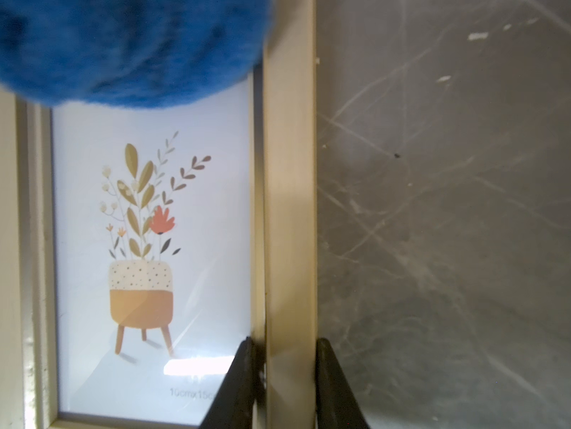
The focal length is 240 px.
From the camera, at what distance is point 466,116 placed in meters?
0.09

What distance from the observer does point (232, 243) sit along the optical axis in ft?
0.32

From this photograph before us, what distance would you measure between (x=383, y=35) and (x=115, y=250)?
138 millimetres

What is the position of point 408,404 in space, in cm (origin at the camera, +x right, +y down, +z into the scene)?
(4.9, 7.0, 9.8)

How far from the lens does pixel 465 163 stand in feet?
0.31

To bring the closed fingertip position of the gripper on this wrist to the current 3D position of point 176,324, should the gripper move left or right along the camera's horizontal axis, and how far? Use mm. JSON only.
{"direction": "left", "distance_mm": 43}

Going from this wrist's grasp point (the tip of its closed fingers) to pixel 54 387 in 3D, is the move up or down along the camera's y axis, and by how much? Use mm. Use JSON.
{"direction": "down", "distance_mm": 24}

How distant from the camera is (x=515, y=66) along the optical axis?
0.09 meters

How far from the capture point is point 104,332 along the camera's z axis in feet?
0.34

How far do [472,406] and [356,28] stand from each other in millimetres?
143

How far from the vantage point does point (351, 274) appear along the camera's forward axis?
0.10 m

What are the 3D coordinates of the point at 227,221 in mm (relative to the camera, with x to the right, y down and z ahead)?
(-24, 3, 98)

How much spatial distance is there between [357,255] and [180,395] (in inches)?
3.74

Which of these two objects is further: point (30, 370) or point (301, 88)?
point (30, 370)

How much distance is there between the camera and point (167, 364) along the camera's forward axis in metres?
0.10

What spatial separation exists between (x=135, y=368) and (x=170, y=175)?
0.266 ft

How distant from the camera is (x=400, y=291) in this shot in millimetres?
96

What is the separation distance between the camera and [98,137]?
0.10 m

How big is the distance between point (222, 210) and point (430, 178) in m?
0.08

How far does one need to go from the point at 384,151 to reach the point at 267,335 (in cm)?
7.8

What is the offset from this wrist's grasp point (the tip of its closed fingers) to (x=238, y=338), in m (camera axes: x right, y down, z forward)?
(-0.016, -0.003, 0.004)

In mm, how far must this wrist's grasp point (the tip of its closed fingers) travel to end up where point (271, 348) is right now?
14

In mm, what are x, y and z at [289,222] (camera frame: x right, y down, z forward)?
(1, 3, 83)
